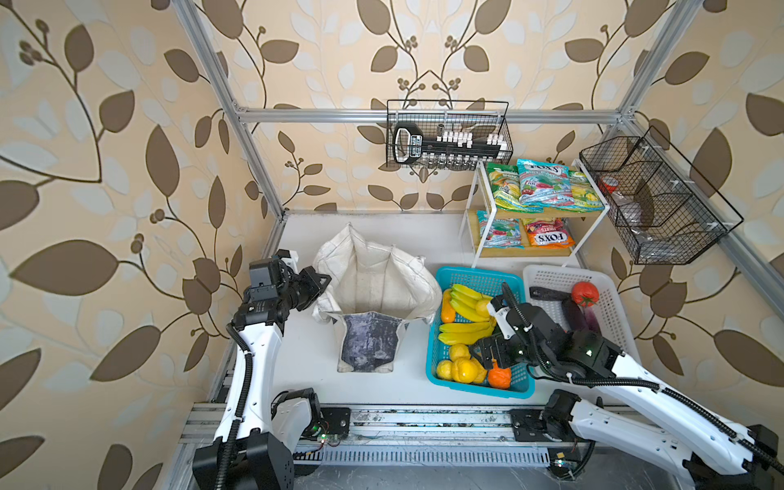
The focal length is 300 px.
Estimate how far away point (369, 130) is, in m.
0.987
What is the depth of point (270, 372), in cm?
48.5
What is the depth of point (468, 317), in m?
0.908
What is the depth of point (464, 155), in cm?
87.5
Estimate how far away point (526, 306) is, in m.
0.566
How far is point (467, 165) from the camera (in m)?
0.902
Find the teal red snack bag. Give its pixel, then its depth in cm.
(542, 184), 75.8 cm
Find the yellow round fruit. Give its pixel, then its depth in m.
(444, 370), 0.795 m
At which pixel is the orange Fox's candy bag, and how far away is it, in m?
(549, 234), 0.916 m
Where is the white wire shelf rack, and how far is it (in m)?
(482, 186), 0.797 m
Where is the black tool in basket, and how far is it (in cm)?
(409, 143), 85.1 cm
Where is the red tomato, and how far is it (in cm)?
(585, 294), 89.3 cm
